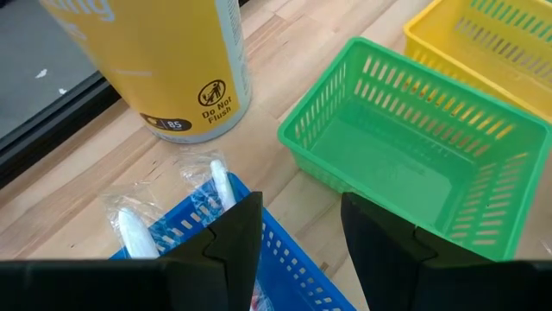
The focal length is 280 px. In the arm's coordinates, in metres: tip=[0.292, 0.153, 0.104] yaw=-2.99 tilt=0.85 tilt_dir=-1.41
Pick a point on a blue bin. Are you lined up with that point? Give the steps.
Blue bin: pixel (297, 288)
Going straight down, the gripper lands at: (298, 238)
Error right in the picture ≈ 0.000 m
Error up in the picture ≈ -0.023 m
Picture right, in the arm's axes = (cos(yaw), sin(yaw)) = (cos(-2.99), sin(-2.99)) = (-0.989, -0.151)
Picture up, in the arm's axes = (-sin(yaw), cos(yaw)) = (0.151, -0.989)
Move = error right × picture right + error up × picture up = 0.000 × (-0.989, -0.151) + (-0.023) × (0.151, -0.989) = (-0.003, 0.023) m
Goal = tip + move = (0.292, 0.153) + (-0.003, 0.023) = (0.289, 0.176) m
Distance to move = √((-0.003)² + 0.023²) = 0.023 m
Lined up (within 0.02 m)? 0.023 ≥ 0.02, so no
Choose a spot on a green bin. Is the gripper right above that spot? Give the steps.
Green bin: pixel (409, 141)
Going straight down, the gripper lands at: (298, 238)
Error right in the picture ≈ 0.101 m
Error up in the picture ≈ 0.093 m
Picture right, in the arm's axes = (cos(yaw), sin(yaw)) = (cos(-2.99), sin(-2.99)) = (-0.989, -0.151)
Picture up, in the arm's axes = (-sin(yaw), cos(yaw)) = (0.151, -0.989)
Move = error right × picture right + error up × picture up = 0.101 × (-0.989, -0.151) + 0.093 × (0.151, -0.989) = (-0.086, -0.107) m
Goal = tip + move = (0.292, 0.153) + (-0.086, -0.107) = (0.206, 0.046) m
Distance to move = √((-0.086)² + (-0.107)²) = 0.137 m
Lined up (within 0.02 m)? 0.137 ≥ 0.02, so no
